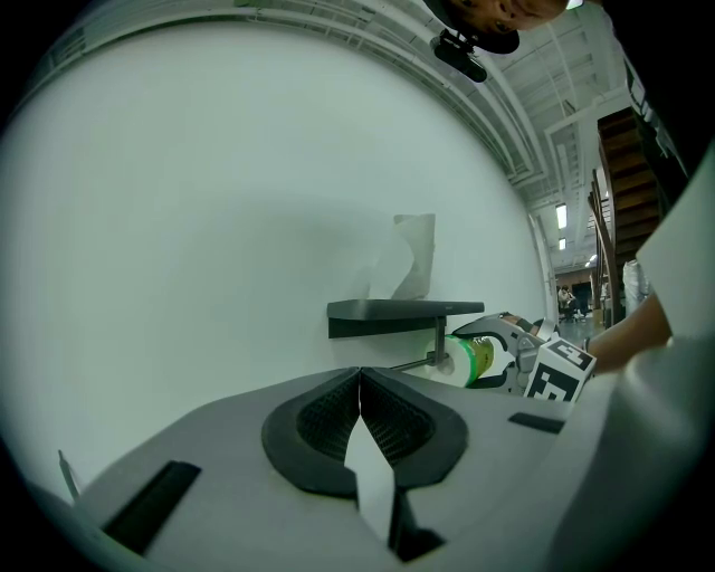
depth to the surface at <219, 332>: 169 millimetres
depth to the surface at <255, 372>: 181 millimetres
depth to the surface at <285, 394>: 65 millimetres
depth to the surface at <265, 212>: 212 millimetres
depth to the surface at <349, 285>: 259 millimetres
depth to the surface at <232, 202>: 191 millimetres
